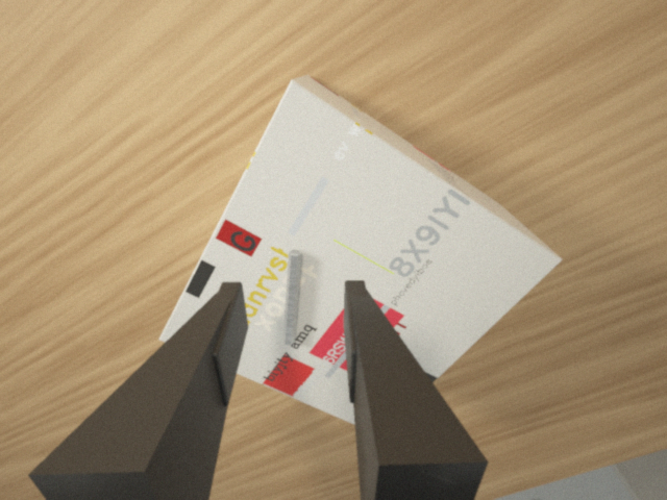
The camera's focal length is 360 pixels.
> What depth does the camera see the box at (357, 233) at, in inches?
7.0 inches
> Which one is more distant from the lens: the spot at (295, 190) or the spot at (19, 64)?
The spot at (19, 64)
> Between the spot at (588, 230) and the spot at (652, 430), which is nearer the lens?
The spot at (588, 230)
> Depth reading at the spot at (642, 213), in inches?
10.3 inches
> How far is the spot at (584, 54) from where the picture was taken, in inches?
8.5 inches
